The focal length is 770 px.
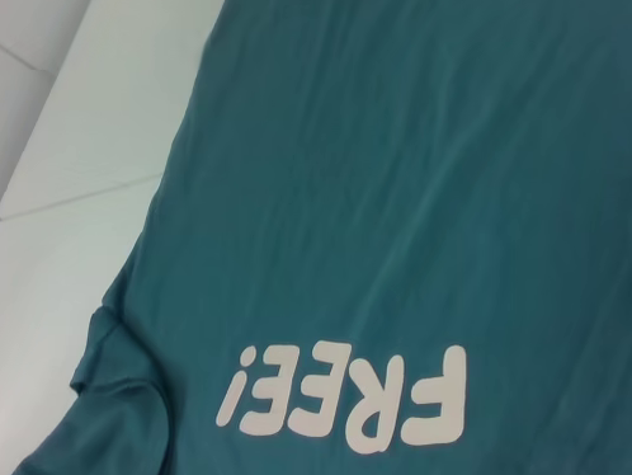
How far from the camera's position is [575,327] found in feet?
1.11

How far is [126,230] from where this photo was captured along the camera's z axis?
2.168 feet

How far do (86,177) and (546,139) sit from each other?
513mm

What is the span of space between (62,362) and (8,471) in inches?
3.54

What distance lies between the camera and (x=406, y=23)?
0.53 m

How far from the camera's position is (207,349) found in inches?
19.84

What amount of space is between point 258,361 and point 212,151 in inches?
8.52

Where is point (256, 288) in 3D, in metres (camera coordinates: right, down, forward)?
(-0.038, 0.033, 0.499)

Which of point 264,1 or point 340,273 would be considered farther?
point 264,1

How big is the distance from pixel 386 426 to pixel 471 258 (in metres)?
0.09

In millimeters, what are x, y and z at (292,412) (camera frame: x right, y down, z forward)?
(-13, 96, 428)

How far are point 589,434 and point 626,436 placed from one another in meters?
0.01

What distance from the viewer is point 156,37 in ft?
2.69

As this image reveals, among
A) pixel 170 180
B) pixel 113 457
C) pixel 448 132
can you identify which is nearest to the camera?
pixel 448 132

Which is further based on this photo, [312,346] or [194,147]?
[194,147]

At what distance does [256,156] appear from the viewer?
57.4 cm

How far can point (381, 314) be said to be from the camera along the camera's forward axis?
0.42 metres

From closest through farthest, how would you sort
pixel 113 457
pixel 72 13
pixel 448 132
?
pixel 448 132 → pixel 113 457 → pixel 72 13

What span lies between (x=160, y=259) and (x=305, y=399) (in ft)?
0.70

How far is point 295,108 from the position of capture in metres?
0.57

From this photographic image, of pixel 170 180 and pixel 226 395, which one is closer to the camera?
pixel 226 395

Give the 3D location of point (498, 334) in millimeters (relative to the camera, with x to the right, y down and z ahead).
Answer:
(85, 45, 363)

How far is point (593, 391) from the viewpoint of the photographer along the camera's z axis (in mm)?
320
